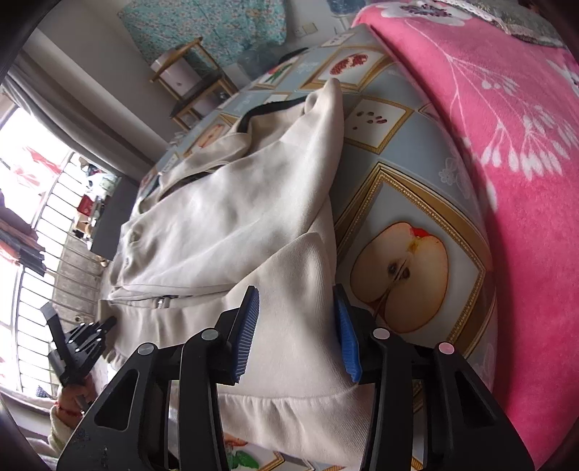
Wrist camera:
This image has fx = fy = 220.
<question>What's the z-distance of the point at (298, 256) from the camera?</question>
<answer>The camera is 0.132 meters from the point at (298, 256).</answer>
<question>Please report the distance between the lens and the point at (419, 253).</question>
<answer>It's about 0.122 meters away.</answer>
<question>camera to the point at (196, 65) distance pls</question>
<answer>The camera is 1.237 meters from the point at (196, 65).</answer>
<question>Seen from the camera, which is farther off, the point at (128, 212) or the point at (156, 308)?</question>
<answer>The point at (128, 212) is further.</answer>
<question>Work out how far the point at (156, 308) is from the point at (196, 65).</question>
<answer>Around 1.876 meters.</answer>
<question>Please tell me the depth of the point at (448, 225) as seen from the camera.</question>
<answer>The depth is 0.118 meters.</answer>
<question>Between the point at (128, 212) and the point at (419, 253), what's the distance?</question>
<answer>My estimate is 1.621 meters.</answer>
